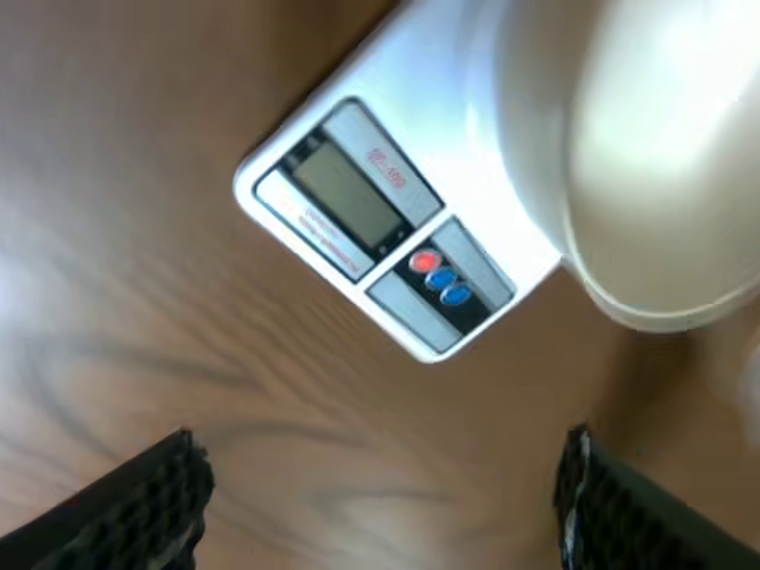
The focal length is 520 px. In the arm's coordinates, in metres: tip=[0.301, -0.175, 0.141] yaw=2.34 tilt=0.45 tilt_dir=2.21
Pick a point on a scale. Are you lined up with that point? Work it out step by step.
Scale: at (374, 184)
Where the gripper would land: (231, 204)
Gap right in the image: about 0.056 m
Gap up in the image: about 0.007 m
Image right, in the arm's axes = (cos(yaw), sin(yaw)) = (cos(2.34), sin(2.34)) = (-0.696, 0.718)
Image up, in the arm's axes = (-sin(yaw), cos(yaw)) = (-0.718, -0.696)
Move = gap right * image right + gap up * image up = 0.056 * (-0.696, 0.718) + 0.007 * (-0.718, -0.696) = (-0.044, 0.035) m
New position = tip + move = (0.301, -0.175) + (-0.044, 0.035) = (0.257, -0.140) m
Length of the move = sqrt((-0.044)^2 + 0.035^2) = 0.056 m
Lined up (within 0.02 m)? 0.056 >= 0.02, so no
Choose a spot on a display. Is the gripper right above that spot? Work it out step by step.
Display: at (336, 182)
Where the gripper would land: (231, 204)
Gap right in the image: about 0.040 m
Gap up in the image: about 0.010 m
Image right, in the arm's axes = (cos(yaw), sin(yaw)) = (cos(2.34), sin(2.34)) = (-0.696, 0.718)
Image up, in the arm's axes = (-sin(yaw), cos(yaw)) = (-0.718, -0.696)
Move = gap right * image right + gap up * image up = 0.040 * (-0.696, 0.718) + 0.010 * (-0.718, -0.696) = (-0.035, 0.022) m
New position = tip + move = (0.301, -0.175) + (-0.035, 0.022) = (0.266, -0.153) m
Length of the move = sqrt((-0.035)^2 + 0.022^2) = 0.041 m
Lined up (within 0.02 m)? 0.041 >= 0.02, so no
